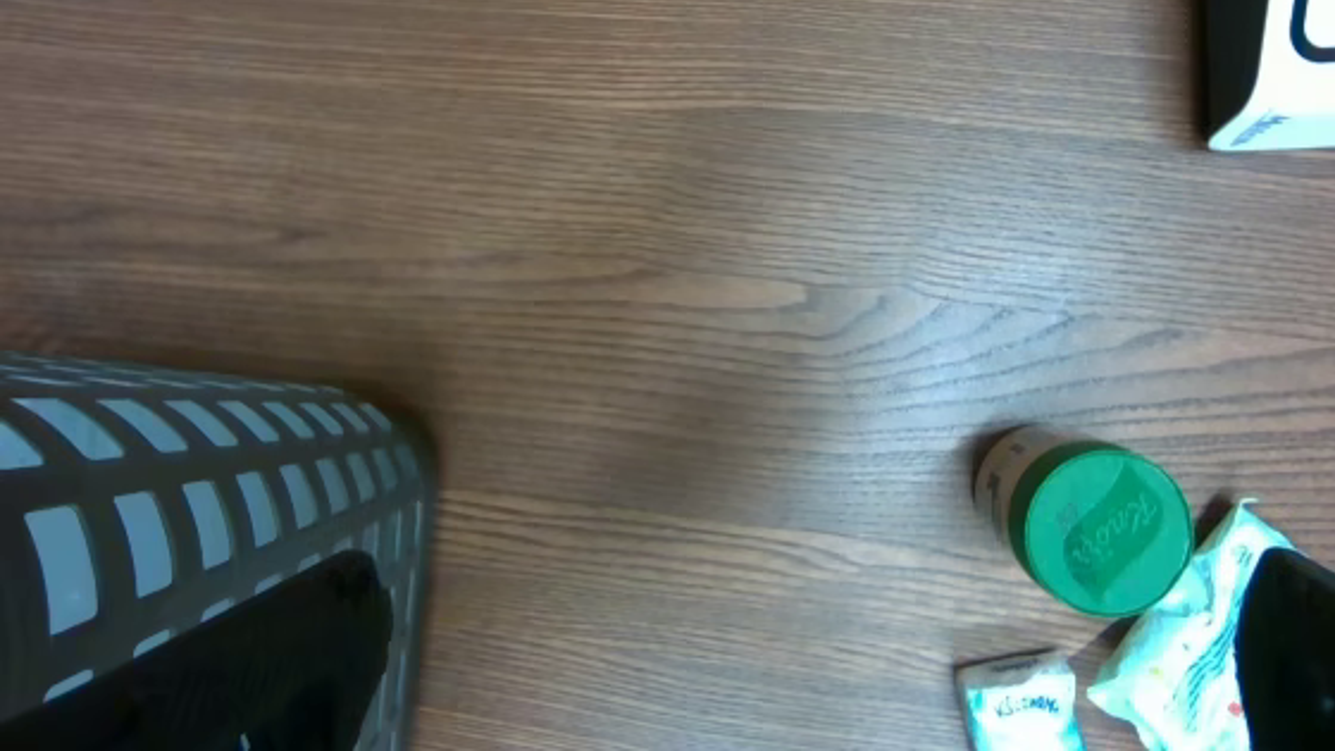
To grasp the jar lid located at column 1104, row 537, the gripper must open about 2.5 inches.
Looking at the jar lid located at column 1104, row 537 and the grey basket located at column 194, row 480, the one further back is the jar lid.
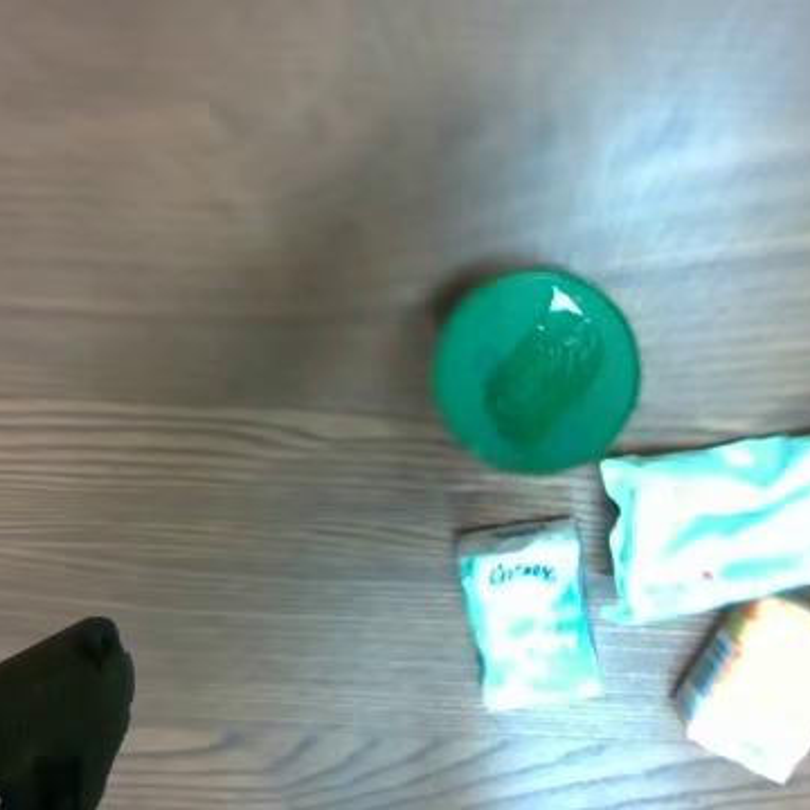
To grasp the packet located at column 520, row 561, the gripper must open about 1.8 inches.
